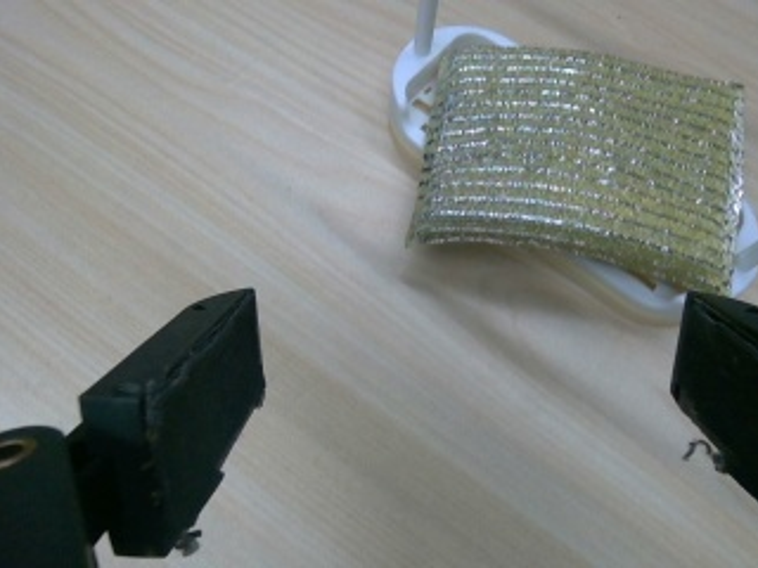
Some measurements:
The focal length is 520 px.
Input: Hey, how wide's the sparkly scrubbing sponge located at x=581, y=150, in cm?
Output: 11.7cm
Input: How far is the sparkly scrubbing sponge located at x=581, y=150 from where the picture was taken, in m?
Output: 0.187m
